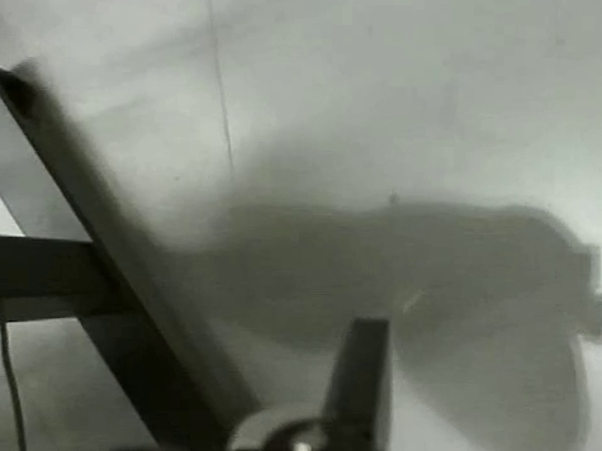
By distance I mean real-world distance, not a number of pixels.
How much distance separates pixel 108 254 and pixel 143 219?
96mm

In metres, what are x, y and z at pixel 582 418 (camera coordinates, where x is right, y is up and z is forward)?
(0.312, -0.216, 0.996)

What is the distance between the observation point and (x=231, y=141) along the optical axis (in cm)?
111.8

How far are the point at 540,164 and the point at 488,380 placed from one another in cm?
25.2

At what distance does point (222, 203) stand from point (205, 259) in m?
0.068

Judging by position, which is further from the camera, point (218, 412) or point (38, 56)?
point (38, 56)

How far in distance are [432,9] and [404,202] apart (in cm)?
22.2

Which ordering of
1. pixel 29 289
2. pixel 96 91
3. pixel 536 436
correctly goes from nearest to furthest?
pixel 29 289
pixel 536 436
pixel 96 91

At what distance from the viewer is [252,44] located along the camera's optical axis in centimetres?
111.6

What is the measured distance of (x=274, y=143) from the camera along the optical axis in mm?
1103

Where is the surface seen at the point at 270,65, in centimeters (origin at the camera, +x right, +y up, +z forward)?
(-3.2, 18.5, 110.9)

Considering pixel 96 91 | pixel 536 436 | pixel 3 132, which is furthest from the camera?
pixel 96 91

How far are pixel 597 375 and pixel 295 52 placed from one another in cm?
50.6

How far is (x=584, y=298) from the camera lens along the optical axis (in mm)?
1000

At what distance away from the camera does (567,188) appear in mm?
1010

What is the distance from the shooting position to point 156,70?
114.9cm

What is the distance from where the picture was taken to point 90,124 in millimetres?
1170

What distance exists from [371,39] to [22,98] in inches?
16.32

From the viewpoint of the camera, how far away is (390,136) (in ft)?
3.498

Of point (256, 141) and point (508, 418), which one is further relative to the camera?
point (256, 141)

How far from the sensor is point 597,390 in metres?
0.993

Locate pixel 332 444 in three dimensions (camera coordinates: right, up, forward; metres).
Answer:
(0.004, -0.027, 0.115)
